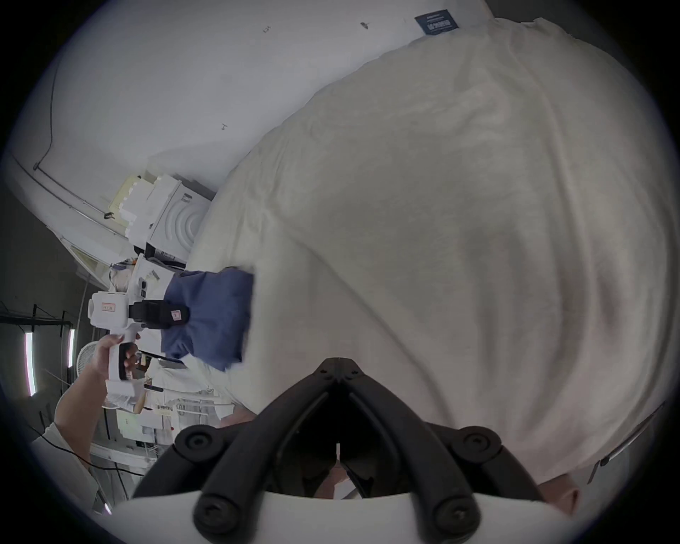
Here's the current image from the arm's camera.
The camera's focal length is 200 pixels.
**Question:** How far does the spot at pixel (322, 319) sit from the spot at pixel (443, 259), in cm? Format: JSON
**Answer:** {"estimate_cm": 12.4}

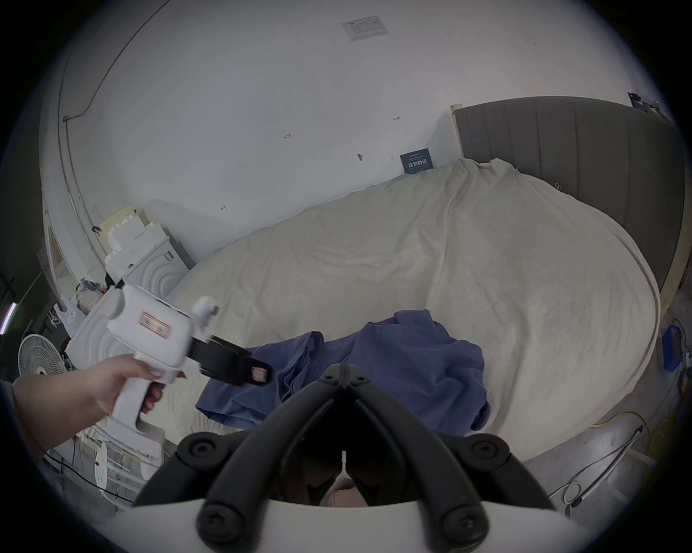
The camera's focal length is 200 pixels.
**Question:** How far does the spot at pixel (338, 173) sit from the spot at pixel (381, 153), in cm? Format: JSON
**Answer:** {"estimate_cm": 28.0}

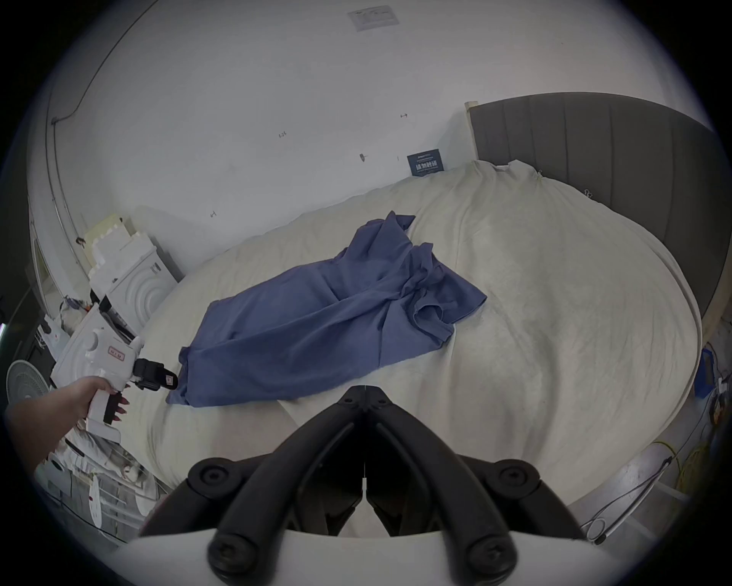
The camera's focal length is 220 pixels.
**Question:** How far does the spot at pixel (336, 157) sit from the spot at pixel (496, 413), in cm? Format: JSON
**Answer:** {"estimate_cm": 117.8}

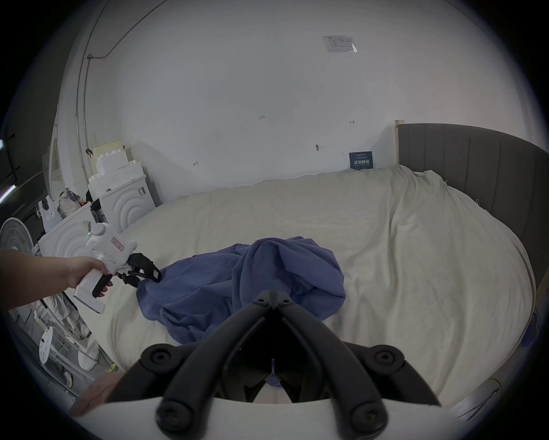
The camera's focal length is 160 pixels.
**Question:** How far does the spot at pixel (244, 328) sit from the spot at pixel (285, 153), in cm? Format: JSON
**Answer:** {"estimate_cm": 115.4}

